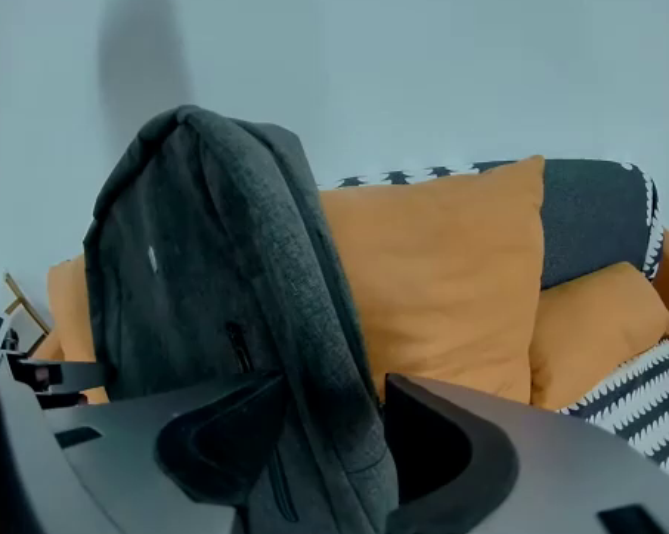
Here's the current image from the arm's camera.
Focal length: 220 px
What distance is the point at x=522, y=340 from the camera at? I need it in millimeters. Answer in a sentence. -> In camera coordinates, the point at x=522, y=340 has a depth of 205 millimeters.
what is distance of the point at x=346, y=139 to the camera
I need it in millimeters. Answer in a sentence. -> The z-distance from the camera to the point at x=346, y=139 is 289 millimeters.
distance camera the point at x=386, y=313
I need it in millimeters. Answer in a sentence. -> From the lens, the point at x=386, y=313 is about 186 millimeters away.
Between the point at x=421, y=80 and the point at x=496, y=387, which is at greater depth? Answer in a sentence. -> For the point at x=421, y=80 versus the point at x=496, y=387, the deeper object is the point at x=421, y=80.
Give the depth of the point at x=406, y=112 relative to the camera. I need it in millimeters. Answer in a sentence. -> The distance from the camera to the point at x=406, y=112 is 261 millimeters.
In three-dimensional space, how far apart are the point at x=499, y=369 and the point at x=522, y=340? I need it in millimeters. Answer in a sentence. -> distance from the point at x=499, y=369 to the point at x=522, y=340 is roughly 44 millimeters
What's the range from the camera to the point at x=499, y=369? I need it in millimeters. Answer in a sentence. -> The point at x=499, y=369 lies at roughly 200 millimeters from the camera.
